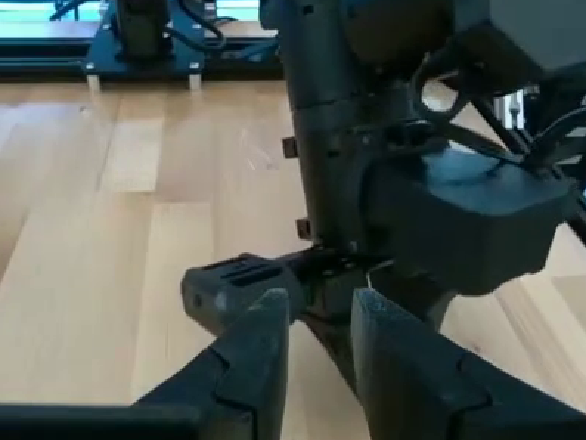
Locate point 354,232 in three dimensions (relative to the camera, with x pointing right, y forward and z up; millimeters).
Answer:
(26, 204, -5)

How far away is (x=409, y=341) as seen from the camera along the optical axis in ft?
0.255

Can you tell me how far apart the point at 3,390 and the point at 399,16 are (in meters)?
0.264

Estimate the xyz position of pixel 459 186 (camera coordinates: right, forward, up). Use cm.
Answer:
(5.8, 17.1, 1.2)

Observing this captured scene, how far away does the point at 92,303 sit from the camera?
0.294m

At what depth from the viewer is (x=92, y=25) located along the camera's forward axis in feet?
1.893

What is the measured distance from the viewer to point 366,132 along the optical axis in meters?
0.196

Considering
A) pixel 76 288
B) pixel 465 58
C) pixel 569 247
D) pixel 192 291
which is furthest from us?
pixel 569 247

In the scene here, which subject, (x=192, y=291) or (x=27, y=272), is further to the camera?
(x=27, y=272)

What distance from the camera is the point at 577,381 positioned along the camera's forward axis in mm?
287

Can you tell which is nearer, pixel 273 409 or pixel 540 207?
pixel 273 409

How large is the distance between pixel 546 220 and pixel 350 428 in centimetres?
15.0

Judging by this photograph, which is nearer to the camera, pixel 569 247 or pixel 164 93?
pixel 569 247

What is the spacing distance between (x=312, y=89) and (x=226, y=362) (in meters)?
0.150

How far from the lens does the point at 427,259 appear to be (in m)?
0.177

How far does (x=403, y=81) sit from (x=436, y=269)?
0.244 feet

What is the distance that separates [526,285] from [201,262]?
0.743 ft

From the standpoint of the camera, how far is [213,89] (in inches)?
20.20

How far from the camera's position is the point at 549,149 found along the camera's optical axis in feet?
0.602

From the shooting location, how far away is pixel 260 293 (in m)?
0.175

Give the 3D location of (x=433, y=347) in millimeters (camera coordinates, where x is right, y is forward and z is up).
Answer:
(22, 75, -20)

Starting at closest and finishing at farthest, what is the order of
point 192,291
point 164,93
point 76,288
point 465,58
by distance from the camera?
1. point 465,58
2. point 192,291
3. point 76,288
4. point 164,93

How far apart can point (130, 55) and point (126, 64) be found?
0.018m
